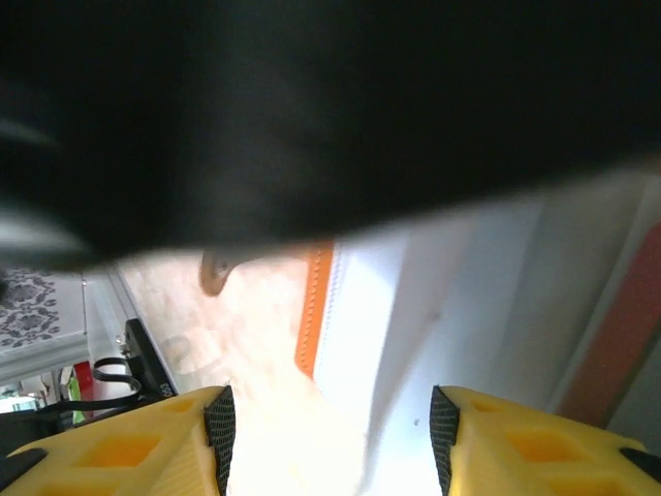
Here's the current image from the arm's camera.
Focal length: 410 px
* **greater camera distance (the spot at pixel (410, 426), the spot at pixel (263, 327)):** spot at pixel (263, 327)
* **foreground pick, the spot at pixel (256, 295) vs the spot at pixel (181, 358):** spot at pixel (256, 295)
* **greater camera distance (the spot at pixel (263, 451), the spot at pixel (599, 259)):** spot at pixel (263, 451)
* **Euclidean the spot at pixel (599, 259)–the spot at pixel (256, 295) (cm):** 14.0
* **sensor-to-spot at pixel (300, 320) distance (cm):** 16.4
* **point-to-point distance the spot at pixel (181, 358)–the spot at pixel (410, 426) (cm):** 21.0
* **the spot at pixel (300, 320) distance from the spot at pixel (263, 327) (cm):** 3.1
